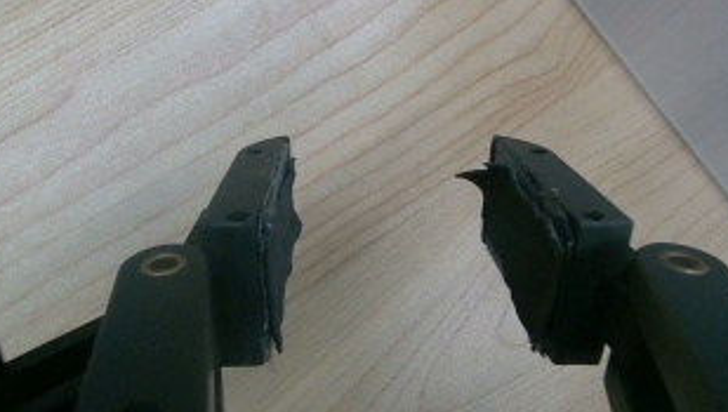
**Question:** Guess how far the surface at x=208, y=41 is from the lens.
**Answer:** From the viewpoint of this photo, the surface at x=208, y=41 is 14.9 centimetres away.

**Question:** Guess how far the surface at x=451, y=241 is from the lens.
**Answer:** From the viewpoint of this photo, the surface at x=451, y=241 is 15.1 centimetres away.

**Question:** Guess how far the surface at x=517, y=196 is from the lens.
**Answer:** From the viewpoint of this photo, the surface at x=517, y=196 is 9.1 centimetres away.

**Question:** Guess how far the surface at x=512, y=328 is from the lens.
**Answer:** From the viewpoint of this photo, the surface at x=512, y=328 is 15.0 centimetres away.

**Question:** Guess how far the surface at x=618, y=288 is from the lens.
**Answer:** From the viewpoint of this photo, the surface at x=618, y=288 is 7.7 centimetres away.

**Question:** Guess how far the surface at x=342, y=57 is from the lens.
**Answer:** From the viewpoint of this photo, the surface at x=342, y=57 is 15.3 centimetres away.

